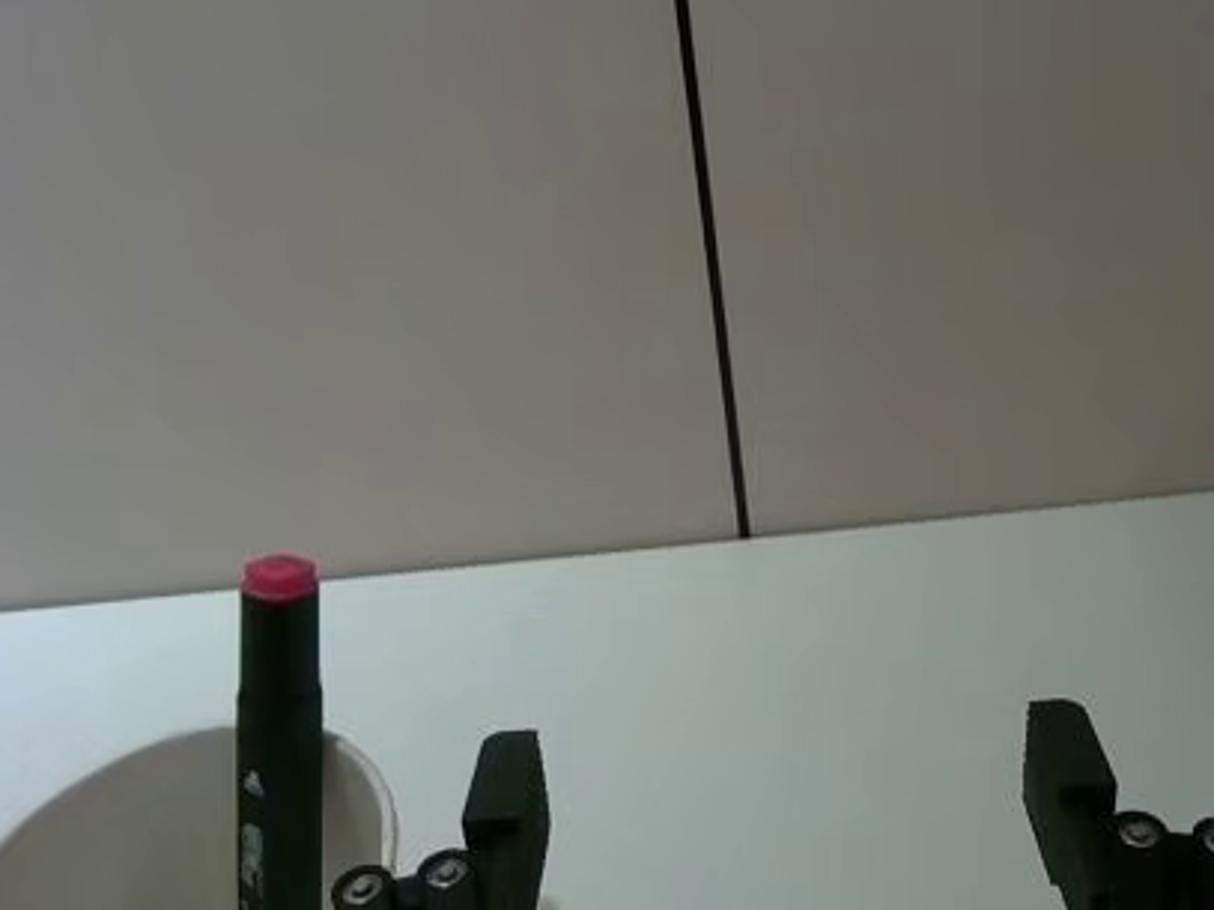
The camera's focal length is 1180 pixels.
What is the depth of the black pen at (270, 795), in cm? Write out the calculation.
Physical span ≈ 1.6 cm
Opposite edges: (239, 796), (319, 795)
Apparent span = sqrt((319 - 239)^2 + (796 - 795)^2) = 80 px
Depth = focal length * physical span / apparent span = 1180 * 1.6 / 80 = 23.6 cm
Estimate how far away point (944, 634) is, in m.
0.431
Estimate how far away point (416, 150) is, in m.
0.389
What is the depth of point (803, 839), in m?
0.363
